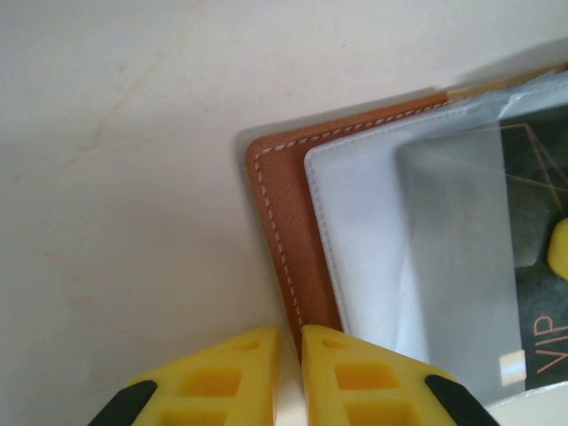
Question: How far from the camera would you say the spot at (x=466, y=119) is, in inches?
Answer: 3.7 inches.

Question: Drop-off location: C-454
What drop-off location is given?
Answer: C-454

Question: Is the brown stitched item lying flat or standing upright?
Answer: It is lying flat on the pale surface.

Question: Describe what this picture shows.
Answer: Yellow gripper fingers are next to a brown stitched leather-like holder with clear plastic sleeves and a dark card marked VIP, lying on a pale surface.

Question: Is the holder located at (x=284, y=204) out past 1.7 inches from the camera?
Answer: Yes.

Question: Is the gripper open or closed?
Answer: The gripper looks closed or nearly closed, with its two fingertips almost touching.

Question: I'd like to know the distance between the holder located at (x=284, y=204) and the spot at (x=42, y=269). In inches, please.
Answer: 2.2 inches.

